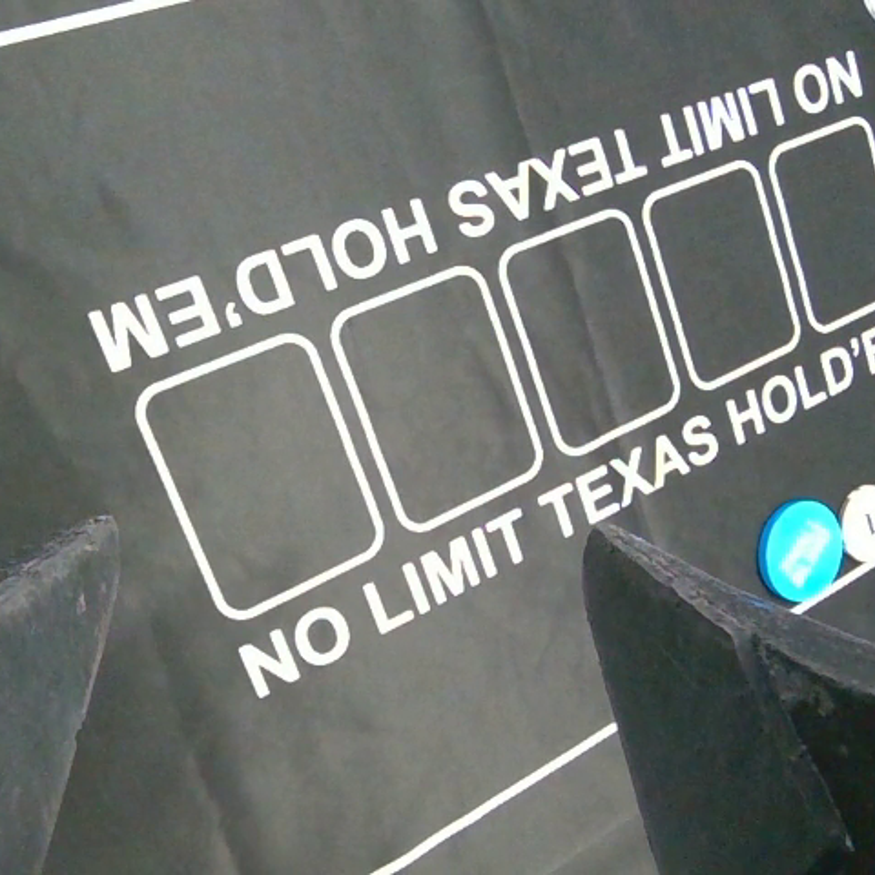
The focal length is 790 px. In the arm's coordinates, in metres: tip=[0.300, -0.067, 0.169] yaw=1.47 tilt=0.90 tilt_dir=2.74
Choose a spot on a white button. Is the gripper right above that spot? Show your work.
White button: at (870, 514)
Going straight down, the gripper lands at: (208, 482)
Error right in the picture ≈ 0.339 m
Error up in the picture ≈ -0.025 m
Picture right, in the arm's axes = (cos(yaw), sin(yaw)) = (cos(1.47), sin(1.47)) = (0.101, 0.995)
Picture up, in the arm's axes = (-sin(yaw), cos(yaw)) = (-0.995, 0.101)
Move = error right · picture right + error up · picture up = 0.339 · (0.101, 0.995) + (-0.025) · (-0.995, 0.101) = (0.059, 0.335) m
New position = tip + move = (0.300, -0.067) + (0.059, 0.335) = (0.359, 0.268) m
Distance to move = √(0.059² + 0.335²) = 0.340 m
Lined up (within 0.02 m)? 0.340 ≥ 0.02, so no
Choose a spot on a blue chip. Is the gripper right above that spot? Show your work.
Blue chip: at (801, 536)
Going straight down, the gripper lands at: (208, 482)
Error right in the picture ≈ 0.287 m
Error up in the picture ≈ -0.033 m
Picture right, in the arm's axes = (cos(yaw), sin(yaw)) = (cos(1.47), sin(1.47)) = (0.101, 0.995)
Picture up, in the arm's axes = (-sin(yaw), cos(yaw)) = (-0.995, 0.101)
Move = error right · picture right + error up · picture up = 0.287 · (0.101, 0.995) + (-0.033) · (-0.995, 0.101) = (0.062, 0.282) m
New position = tip + move = (0.300, -0.067) + (0.062, 0.282) = (0.362, 0.215) m
Distance to move = √(0.062² + 0.282²) = 0.289 m
Lined up (within 0.02 m)? 0.289 ≥ 0.02, so no
